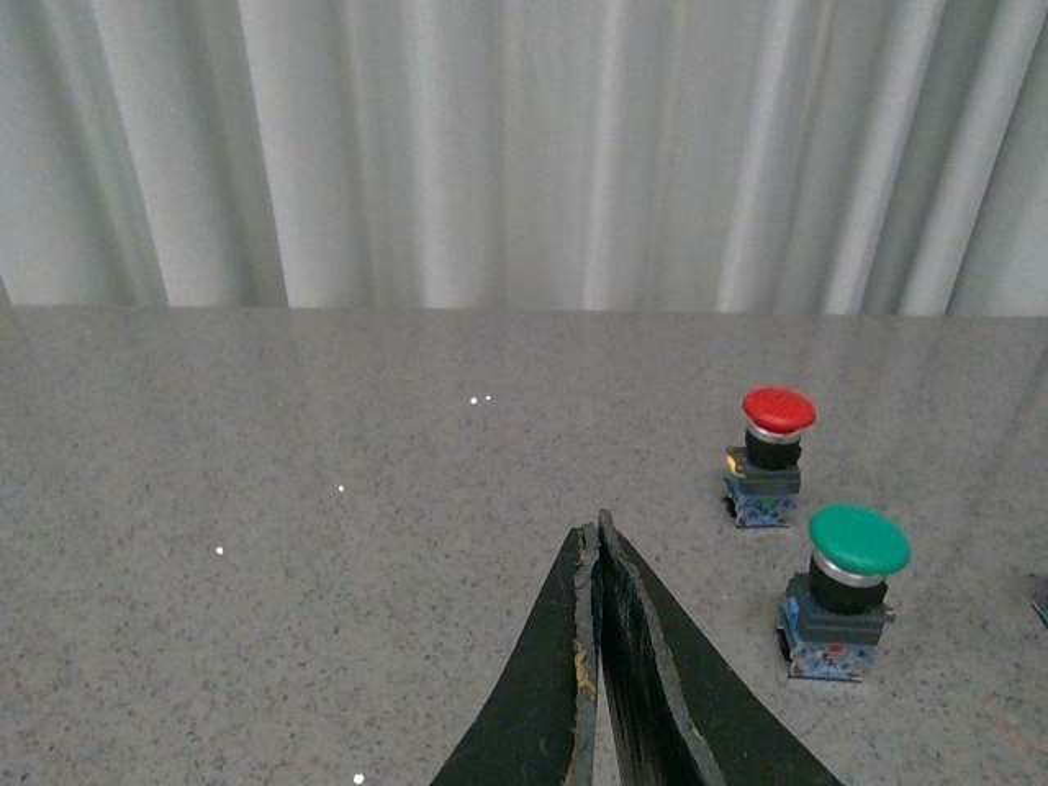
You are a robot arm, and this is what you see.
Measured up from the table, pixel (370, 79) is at 0.215 m.
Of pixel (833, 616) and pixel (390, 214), pixel (390, 214) is higher.
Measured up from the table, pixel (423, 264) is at 0.047 m.
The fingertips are 0.188 m off the table.
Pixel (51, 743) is 0.000 m above the table.
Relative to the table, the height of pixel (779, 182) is 0.129 m.
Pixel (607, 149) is 0.159 m above the table.
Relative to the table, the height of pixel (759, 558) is 0.000 m.
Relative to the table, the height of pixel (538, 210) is 0.098 m.
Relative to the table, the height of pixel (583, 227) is 0.086 m.
